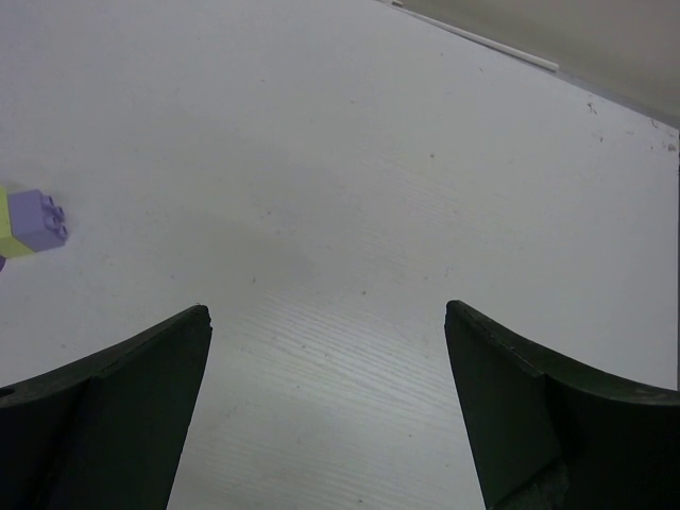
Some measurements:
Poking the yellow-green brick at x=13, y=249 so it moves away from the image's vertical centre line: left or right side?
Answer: right
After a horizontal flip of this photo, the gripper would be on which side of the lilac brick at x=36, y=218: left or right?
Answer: left
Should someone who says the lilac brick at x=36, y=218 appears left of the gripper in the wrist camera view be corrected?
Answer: no
